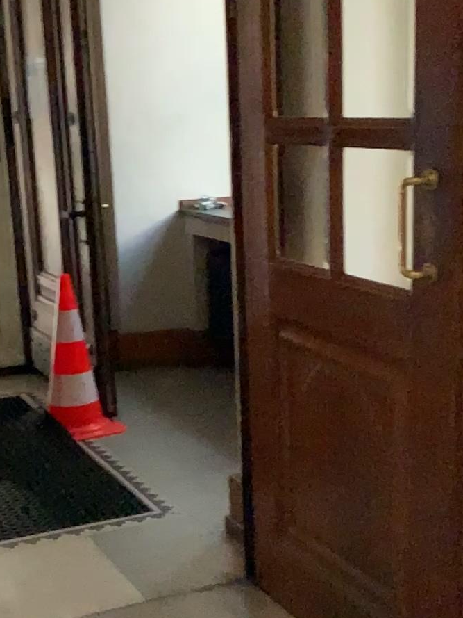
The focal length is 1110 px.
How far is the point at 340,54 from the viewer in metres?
3.26

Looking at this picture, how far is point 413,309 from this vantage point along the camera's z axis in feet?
8.23

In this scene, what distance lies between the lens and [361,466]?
282 centimetres

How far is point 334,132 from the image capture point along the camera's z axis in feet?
9.27

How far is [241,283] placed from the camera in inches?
131

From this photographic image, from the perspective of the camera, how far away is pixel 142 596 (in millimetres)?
3417

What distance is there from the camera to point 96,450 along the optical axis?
4899mm

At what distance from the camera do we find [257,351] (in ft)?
10.6
